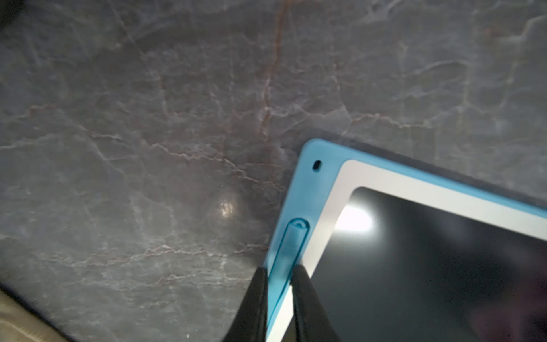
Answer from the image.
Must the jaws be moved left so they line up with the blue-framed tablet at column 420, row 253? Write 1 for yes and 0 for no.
0

